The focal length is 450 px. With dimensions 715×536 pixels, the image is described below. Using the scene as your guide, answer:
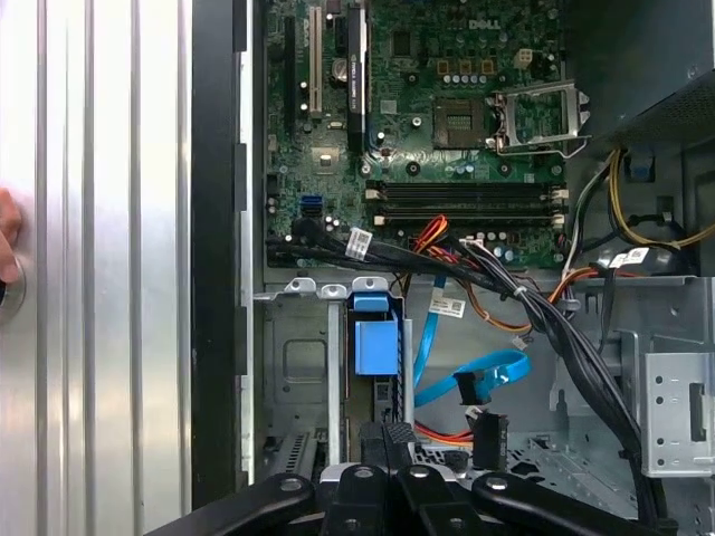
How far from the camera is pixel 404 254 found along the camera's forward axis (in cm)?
28.5

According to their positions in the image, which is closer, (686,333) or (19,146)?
(686,333)

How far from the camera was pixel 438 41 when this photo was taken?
0.365 metres

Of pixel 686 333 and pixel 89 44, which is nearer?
pixel 686 333

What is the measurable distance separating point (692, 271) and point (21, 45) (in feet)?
1.923

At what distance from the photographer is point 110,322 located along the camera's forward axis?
14.67 inches

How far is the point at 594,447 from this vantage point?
1.071 feet

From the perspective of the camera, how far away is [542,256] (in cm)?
36.2

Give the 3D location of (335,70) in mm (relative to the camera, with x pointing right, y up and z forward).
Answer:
(-15, 162, 355)

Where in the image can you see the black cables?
[537, 317]

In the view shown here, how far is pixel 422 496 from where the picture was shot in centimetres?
10.0

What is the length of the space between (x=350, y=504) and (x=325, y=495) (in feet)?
0.046

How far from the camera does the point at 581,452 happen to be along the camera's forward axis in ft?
1.124

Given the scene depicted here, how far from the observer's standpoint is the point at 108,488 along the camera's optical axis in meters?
0.369

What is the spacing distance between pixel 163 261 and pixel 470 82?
0.297m

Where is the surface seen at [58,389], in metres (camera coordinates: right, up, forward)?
(-0.250, -0.098, 0.370)

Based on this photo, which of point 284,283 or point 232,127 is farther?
point 284,283

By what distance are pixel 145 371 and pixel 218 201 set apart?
236 millimetres
